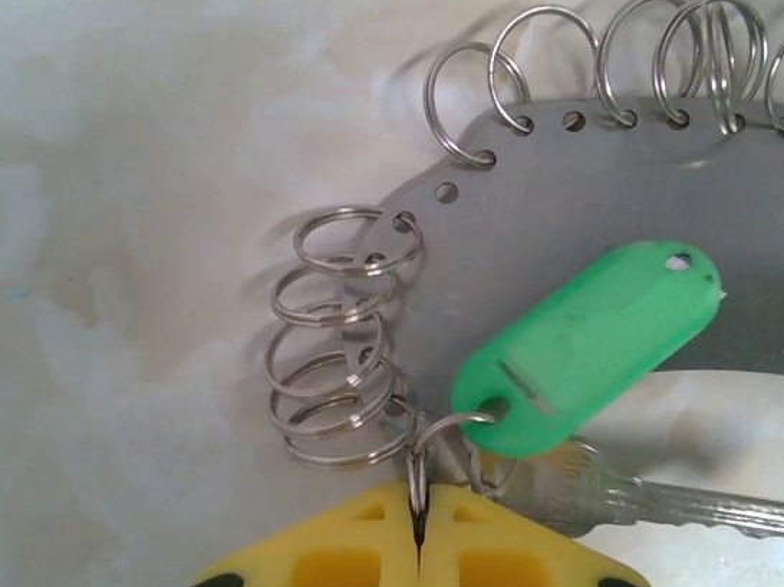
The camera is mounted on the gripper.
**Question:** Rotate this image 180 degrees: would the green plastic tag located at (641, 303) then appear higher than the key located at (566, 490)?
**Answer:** no

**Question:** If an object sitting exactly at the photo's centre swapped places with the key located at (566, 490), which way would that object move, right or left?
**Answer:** right

